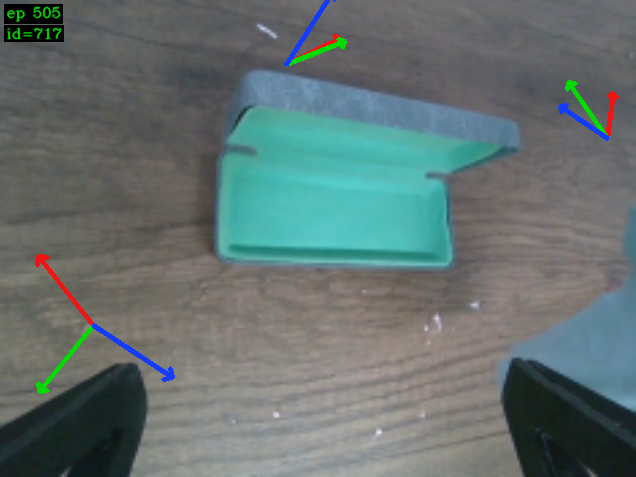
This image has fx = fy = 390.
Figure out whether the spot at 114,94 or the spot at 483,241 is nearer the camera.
the spot at 114,94

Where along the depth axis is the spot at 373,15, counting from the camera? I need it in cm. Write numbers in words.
thirty-one centimetres

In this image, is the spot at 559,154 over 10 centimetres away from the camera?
yep

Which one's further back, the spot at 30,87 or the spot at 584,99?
the spot at 584,99

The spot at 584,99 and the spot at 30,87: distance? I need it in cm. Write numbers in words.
forty-six centimetres

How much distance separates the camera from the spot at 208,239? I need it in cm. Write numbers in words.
twenty-three centimetres

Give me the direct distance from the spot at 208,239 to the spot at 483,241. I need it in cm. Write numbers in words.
twenty-one centimetres

